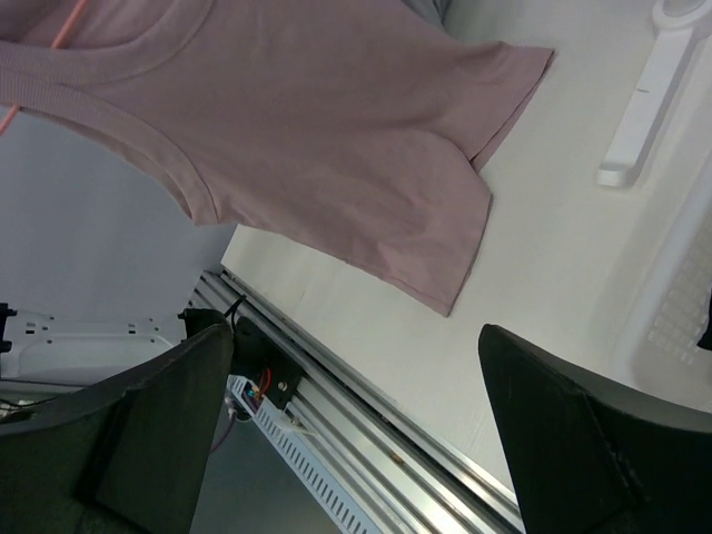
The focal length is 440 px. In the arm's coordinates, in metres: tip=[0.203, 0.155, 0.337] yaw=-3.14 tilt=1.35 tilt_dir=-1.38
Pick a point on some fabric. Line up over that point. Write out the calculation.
Fabric: pixel (329, 125)
Spot straight below the gripper: (601, 407)
Offset right in the image: about -0.169 m
Offset up in the image: about 0.295 m
Image right, in the arm's axes = (cos(yaw), sin(yaw)) = (cos(-3.14), sin(-3.14)) = (-1.000, -0.002)
Image up, in the arm's axes = (-sin(yaw), cos(yaw)) = (0.002, -1.000)
Move = offset right * image right + offset up * image up = -0.169 * (-1.000, -0.002) + 0.295 * (0.002, -1.000) = (0.170, -0.295) m
Goal = tip + move = (0.203, 0.155) + (0.170, -0.295) = (0.373, -0.140) m
Length of the move = sqrt(0.170^2 + (-0.295)^2) = 0.340 m
Lined up already (within 0.02 m)? 0.340 >= 0.02, so no
